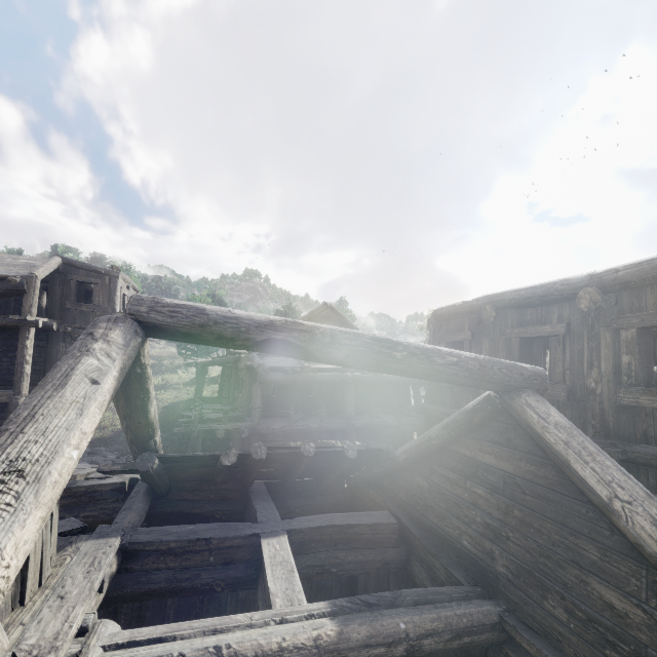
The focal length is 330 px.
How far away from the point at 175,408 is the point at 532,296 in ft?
80.0

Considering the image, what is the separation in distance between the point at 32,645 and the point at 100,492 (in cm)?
439

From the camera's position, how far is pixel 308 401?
17.4 m

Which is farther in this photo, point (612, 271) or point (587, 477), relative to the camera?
point (612, 271)

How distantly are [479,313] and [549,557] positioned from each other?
18.9 feet

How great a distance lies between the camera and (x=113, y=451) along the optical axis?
1736 cm

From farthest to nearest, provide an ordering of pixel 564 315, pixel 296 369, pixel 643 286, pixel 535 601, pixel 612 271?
1. pixel 296 369
2. pixel 564 315
3. pixel 612 271
4. pixel 643 286
5. pixel 535 601

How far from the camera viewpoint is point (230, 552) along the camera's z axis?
16.0ft

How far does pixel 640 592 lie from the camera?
2.76 meters

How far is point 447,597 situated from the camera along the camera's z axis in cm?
394

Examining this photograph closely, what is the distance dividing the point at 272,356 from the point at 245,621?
14.0 m

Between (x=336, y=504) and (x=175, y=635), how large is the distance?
5222mm

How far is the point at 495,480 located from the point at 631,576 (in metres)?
1.55

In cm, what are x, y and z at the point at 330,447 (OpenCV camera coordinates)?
(3, 225, 623)

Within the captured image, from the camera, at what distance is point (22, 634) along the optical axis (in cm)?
286

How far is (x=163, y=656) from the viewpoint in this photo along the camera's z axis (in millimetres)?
2875

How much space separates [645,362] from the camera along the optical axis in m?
5.16

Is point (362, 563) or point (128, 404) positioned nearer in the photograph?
point (128, 404)

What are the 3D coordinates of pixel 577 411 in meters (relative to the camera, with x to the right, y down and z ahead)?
(4.48, 1.49, 5.92)

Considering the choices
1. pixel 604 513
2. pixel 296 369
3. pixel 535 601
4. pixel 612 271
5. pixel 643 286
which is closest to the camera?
pixel 604 513

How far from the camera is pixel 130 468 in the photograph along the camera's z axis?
18.0 ft

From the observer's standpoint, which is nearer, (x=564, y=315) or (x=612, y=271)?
(x=612, y=271)

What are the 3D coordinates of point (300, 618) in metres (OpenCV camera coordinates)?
(-0.29, 3.01, 3.41)
